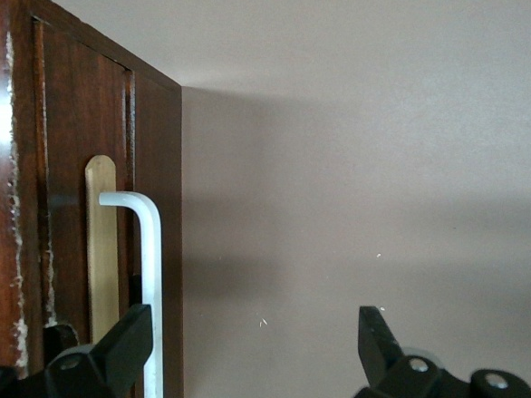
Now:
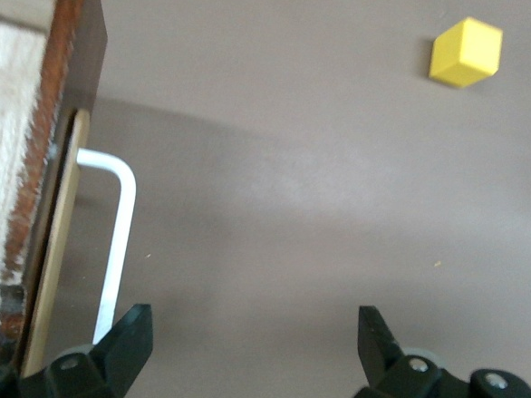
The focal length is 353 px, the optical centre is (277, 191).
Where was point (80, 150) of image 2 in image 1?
moved
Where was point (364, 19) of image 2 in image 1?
out of view
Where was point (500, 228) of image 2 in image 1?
out of view
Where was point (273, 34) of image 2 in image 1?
[485, 2]
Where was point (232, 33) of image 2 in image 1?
[438, 14]
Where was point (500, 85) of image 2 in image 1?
out of view
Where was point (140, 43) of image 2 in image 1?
[347, 50]
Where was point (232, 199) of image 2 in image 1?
[454, 192]
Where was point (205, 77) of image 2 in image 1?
[414, 71]
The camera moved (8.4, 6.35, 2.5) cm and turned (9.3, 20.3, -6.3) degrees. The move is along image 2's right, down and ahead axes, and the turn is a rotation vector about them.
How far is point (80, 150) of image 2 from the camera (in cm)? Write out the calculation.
In image 1: it moved, so can't triangulate
Estimated depth ≈ 16.7 cm
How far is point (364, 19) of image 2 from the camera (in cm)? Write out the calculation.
In image 1: out of view, so can't triangulate
Estimated depth ≈ 40.2 cm
